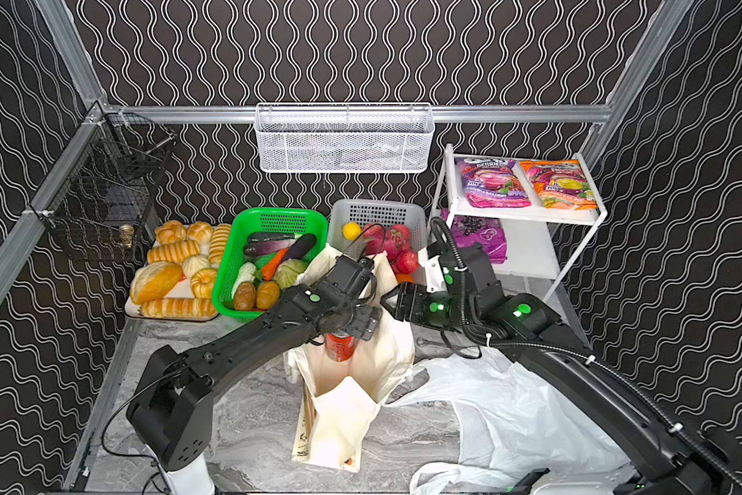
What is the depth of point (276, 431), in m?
0.87
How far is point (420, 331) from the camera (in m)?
1.02
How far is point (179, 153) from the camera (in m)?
1.06
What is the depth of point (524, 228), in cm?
102.3
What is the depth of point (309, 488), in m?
0.80
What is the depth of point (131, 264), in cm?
112.3
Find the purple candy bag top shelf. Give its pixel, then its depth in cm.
(489, 183), 81.0 cm
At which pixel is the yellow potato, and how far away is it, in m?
(266, 290), 1.022 m
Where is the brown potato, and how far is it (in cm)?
(245, 293), 98.3 cm
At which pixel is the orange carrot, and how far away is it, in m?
(272, 266), 1.087 m
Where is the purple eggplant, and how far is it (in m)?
(302, 245), 1.158 m
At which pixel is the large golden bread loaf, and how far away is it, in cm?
(151, 282), 103.9 cm
